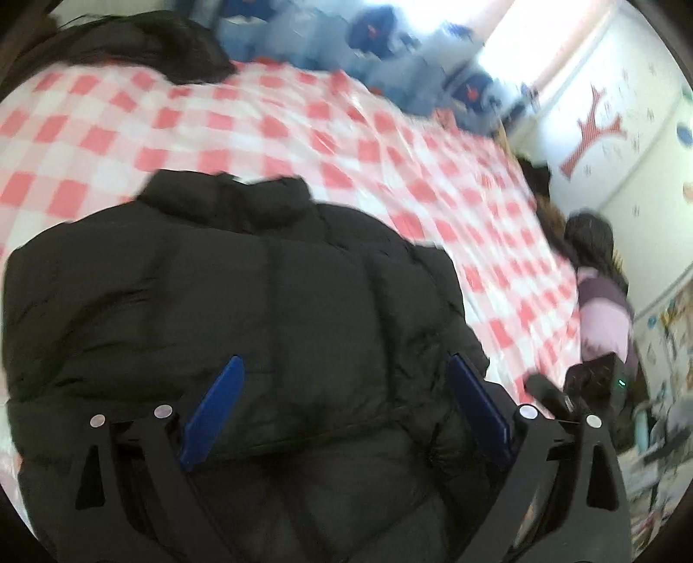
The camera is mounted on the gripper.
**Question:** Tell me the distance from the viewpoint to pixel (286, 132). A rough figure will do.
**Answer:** That's 46 cm.

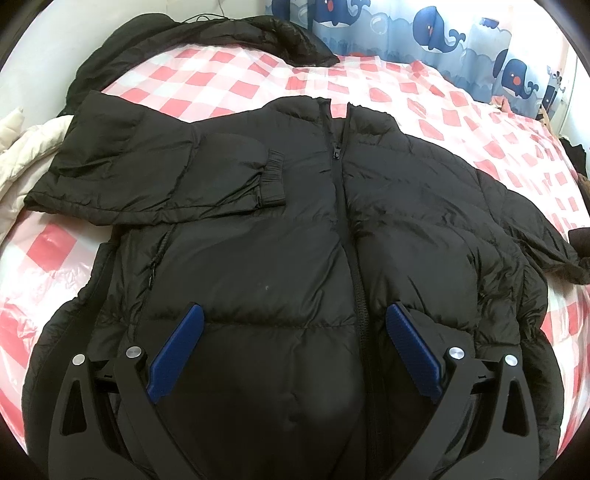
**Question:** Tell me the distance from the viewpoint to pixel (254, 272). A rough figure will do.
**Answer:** That's 15 cm.

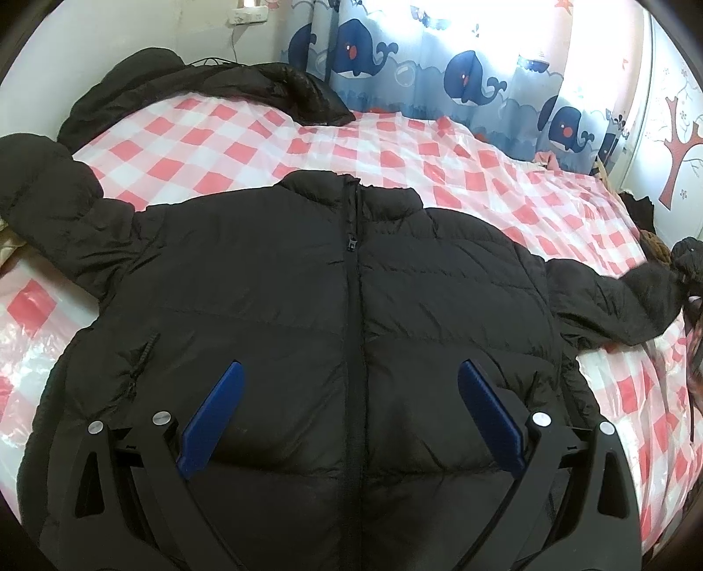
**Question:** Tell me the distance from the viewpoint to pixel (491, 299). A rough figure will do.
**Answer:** That's 27 cm.

